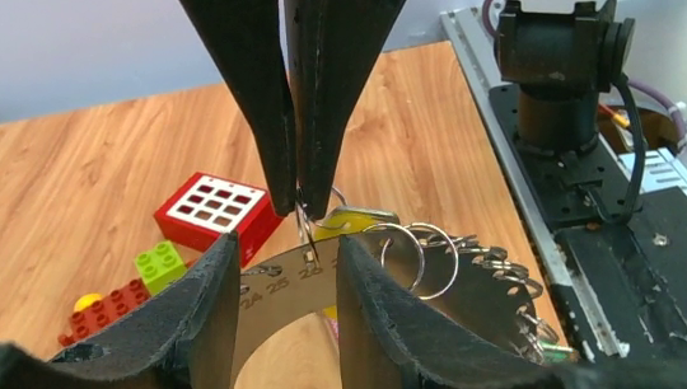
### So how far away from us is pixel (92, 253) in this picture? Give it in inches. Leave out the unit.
19.8

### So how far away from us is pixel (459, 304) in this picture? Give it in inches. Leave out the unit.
6.4

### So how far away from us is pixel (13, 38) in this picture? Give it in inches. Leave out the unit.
28.6

